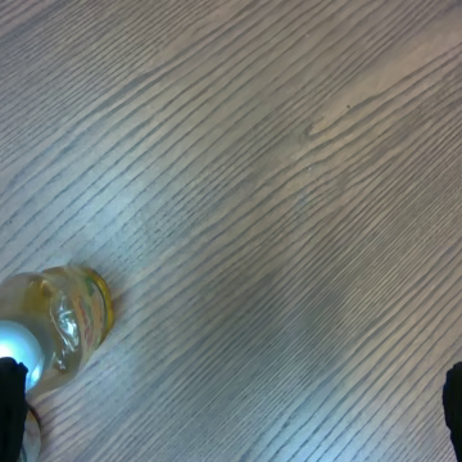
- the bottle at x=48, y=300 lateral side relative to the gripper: left
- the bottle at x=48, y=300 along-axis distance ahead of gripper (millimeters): 107
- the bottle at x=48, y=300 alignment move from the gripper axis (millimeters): left: 102, then down: 51
